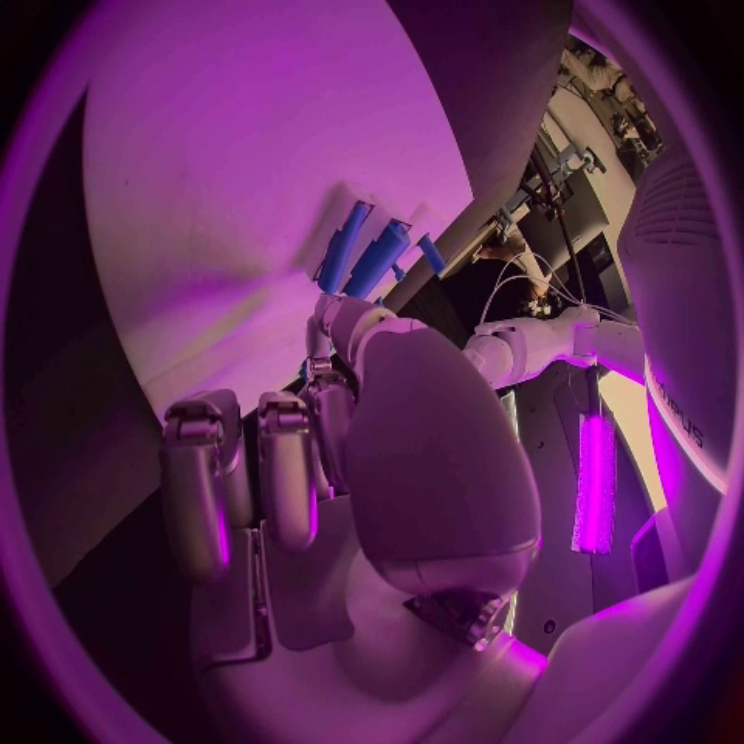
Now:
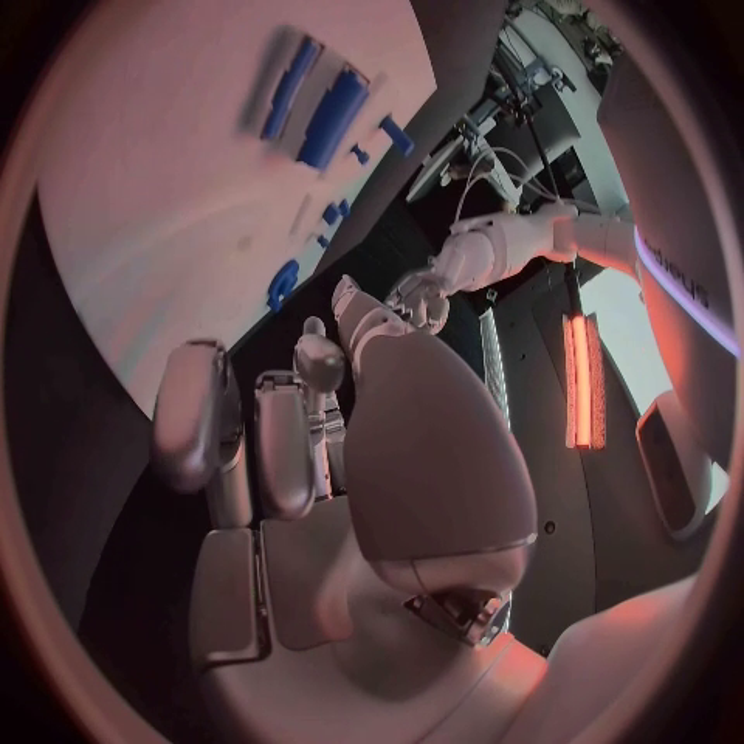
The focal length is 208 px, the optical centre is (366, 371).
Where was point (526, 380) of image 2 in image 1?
[542, 469]
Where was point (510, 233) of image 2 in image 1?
[531, 339]
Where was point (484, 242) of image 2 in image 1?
[504, 348]
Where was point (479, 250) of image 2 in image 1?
[499, 355]
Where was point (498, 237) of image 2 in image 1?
[519, 343]
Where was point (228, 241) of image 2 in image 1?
[274, 338]
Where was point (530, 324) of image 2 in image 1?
[551, 412]
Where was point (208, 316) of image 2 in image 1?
[247, 386]
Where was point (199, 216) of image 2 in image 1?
[253, 326]
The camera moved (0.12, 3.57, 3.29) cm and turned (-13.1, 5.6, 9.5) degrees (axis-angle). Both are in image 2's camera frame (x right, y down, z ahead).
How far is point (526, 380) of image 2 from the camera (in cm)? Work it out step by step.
In image 1: (542, 469)
Lens distortion: too large to triangulate
Depth ≈ 190.1 cm
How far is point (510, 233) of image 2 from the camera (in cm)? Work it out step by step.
In image 1: (531, 339)
Lens distortion: too large to triangulate
Depth ≈ 31.4 cm
